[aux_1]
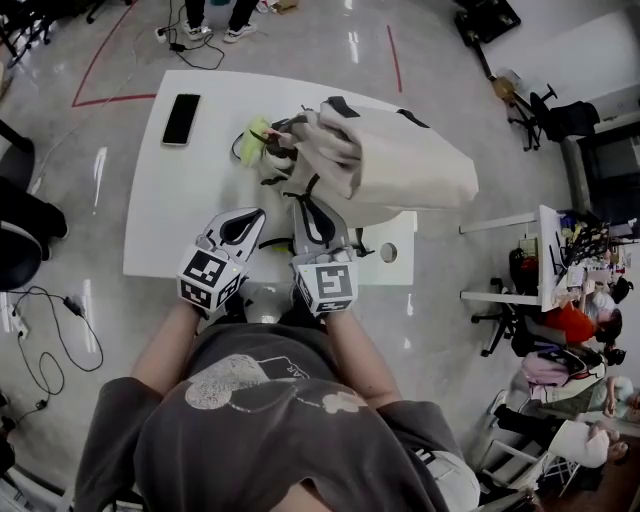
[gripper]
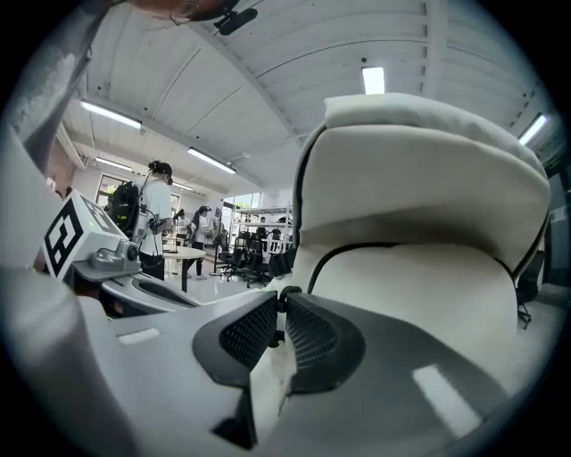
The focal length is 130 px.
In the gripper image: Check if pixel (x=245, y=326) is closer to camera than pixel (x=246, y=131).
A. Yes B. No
A
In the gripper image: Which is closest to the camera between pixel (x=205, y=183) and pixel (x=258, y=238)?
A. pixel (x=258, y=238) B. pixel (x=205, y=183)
A
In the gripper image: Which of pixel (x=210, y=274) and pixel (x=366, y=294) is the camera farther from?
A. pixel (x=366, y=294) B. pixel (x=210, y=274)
B
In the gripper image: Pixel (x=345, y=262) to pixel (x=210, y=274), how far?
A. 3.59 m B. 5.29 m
A
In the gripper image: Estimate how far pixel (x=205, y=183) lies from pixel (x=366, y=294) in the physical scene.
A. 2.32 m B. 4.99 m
B
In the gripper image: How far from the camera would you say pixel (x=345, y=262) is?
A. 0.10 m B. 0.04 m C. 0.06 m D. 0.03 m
A
